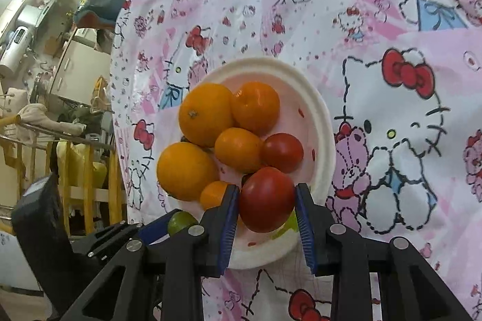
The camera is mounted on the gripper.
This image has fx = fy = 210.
### How wide do my fingers need to spread to hold the red tomato seen at 266,197? Round it.
0.03 metres

### How far do you reckon the cloth seen at 414,17 is from the red tomato seen at 266,197? Round it.
0.18 metres

### Along the viewing direction, how far away is the red tomato seen at 266,197? Round it.
0.11 metres

